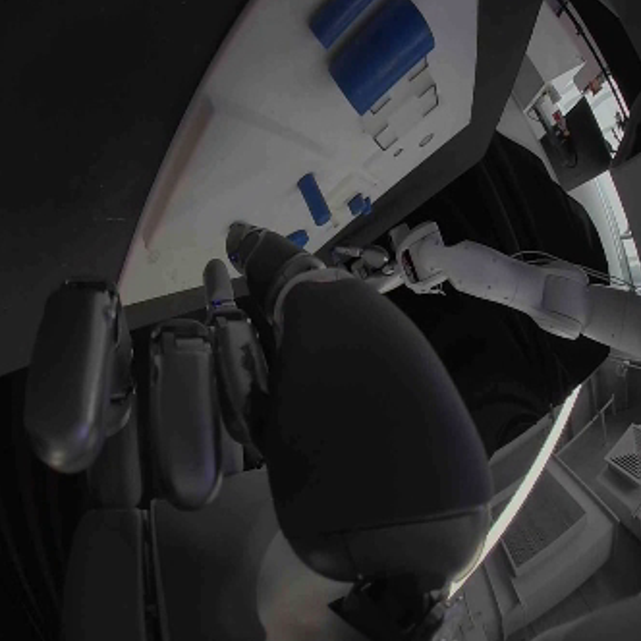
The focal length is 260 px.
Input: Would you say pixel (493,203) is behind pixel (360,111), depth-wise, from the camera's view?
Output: yes
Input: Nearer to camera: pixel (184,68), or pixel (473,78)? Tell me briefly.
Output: pixel (184,68)
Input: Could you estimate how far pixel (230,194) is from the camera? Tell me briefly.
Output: 17.0cm from the camera.
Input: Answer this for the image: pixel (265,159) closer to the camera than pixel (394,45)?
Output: no
